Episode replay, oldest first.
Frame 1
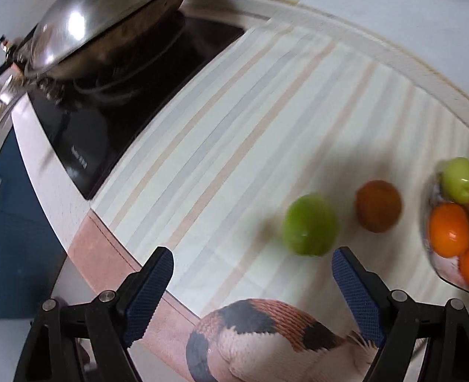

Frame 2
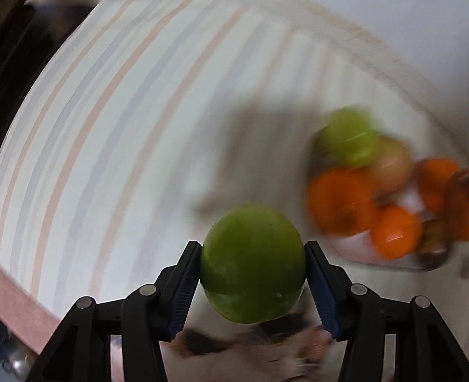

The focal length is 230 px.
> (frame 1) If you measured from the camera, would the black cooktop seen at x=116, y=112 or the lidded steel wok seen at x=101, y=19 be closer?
The lidded steel wok is closer.
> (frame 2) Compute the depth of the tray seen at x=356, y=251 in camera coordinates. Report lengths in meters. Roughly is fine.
Approximately 0.20m.
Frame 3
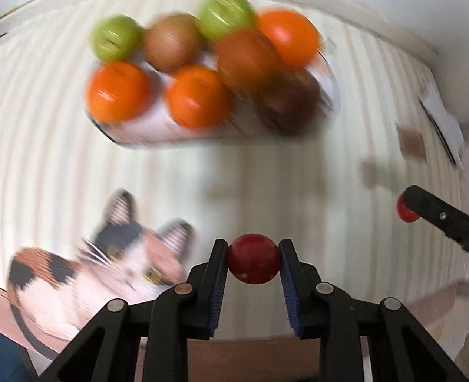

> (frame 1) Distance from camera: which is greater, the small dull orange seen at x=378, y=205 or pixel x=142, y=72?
Pixel x=142, y=72 is deeper.
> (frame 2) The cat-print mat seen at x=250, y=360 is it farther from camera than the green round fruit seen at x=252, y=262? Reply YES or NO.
YES
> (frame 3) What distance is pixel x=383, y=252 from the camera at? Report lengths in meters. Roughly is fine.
Looks like 0.24m.
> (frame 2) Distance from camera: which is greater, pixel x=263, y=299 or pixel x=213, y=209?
Pixel x=213, y=209 is further.
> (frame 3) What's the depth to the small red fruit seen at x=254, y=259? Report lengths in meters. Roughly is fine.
Looks like 0.10m.
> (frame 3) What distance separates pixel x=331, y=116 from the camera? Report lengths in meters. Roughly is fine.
Approximately 0.26m.
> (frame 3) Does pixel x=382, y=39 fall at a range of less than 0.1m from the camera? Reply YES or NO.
NO
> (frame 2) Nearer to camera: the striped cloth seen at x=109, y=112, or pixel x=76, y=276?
Pixel x=76, y=276 is closest.
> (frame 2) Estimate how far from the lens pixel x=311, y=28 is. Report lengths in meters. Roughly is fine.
Approximately 0.25m.
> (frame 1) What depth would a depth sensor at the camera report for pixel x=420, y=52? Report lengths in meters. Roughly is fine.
Maybe 0.22m.
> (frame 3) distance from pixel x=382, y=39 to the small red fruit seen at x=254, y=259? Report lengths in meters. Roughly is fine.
They're about 0.48m apart.
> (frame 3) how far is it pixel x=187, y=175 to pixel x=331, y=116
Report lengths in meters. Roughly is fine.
They're about 0.19m apart.
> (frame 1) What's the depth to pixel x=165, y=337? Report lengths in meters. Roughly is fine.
I'd estimate 0.23m.
